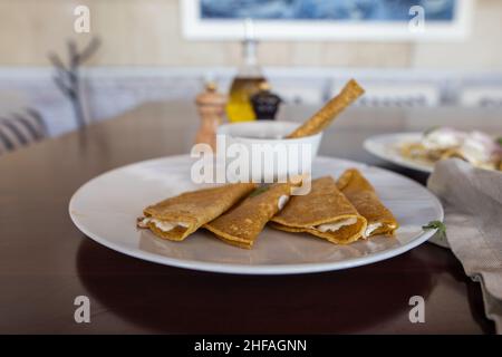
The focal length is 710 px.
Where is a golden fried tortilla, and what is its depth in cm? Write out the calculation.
Pixel: (191, 210)
Opposite edges: (140, 227), (254, 186)
Span in the image = sqrt((254 - 140)^2 + (227 - 186)^2) = 121 px
Real span: about 9.3 cm
Depth = focal length * real span / span in the image = 710 * 9.3 / 121 = 54.6 cm
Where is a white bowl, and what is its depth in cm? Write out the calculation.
Pixel: (267, 148)
Opposite edges: (216, 141), (316, 155)
Span in the image = sqrt((316 - 216)^2 + (155 - 141)^2) = 101 px
Real span: about 9.3 cm
Depth = focal length * real span / span in the image = 710 * 9.3 / 101 = 65.4 cm
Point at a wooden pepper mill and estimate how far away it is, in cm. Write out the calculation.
Pixel: (210, 114)
Opposite edges: (206, 143), (213, 83)
Span in the image = sqrt((213 - 206)^2 + (143 - 83)^2) = 60 px
Real span: about 7.4 cm
Depth = focal length * real span / span in the image = 710 * 7.4 / 60 = 87.6 cm
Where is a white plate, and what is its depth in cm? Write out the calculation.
Pixel: (270, 250)
Opposite edges: (69, 210), (431, 230)
Span in the image = sqrt((431 - 69)^2 + (230 - 210)^2) = 363 px
Real span: about 27.3 cm
Depth = focal length * real span / span in the image = 710 * 27.3 / 363 = 53.4 cm
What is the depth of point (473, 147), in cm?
76.6
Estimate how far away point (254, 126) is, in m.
0.74
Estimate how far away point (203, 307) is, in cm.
46.3
